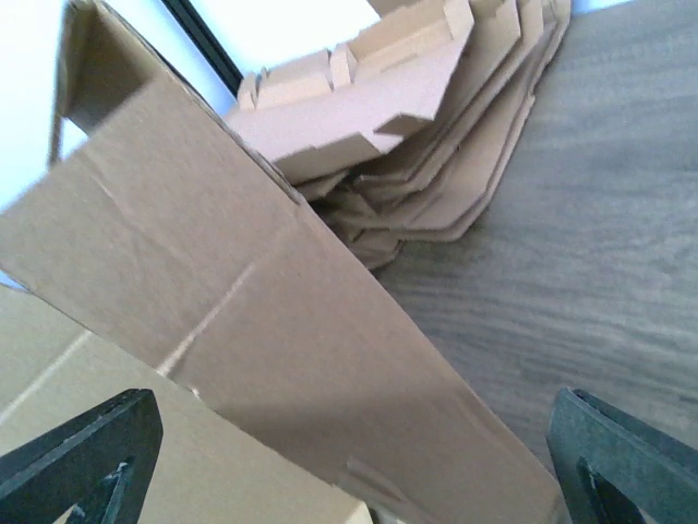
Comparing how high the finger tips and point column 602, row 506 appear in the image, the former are higher.
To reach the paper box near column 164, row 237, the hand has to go left.
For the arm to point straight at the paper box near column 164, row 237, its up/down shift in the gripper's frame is 4.0 cm up.
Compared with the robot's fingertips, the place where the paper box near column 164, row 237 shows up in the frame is higher.
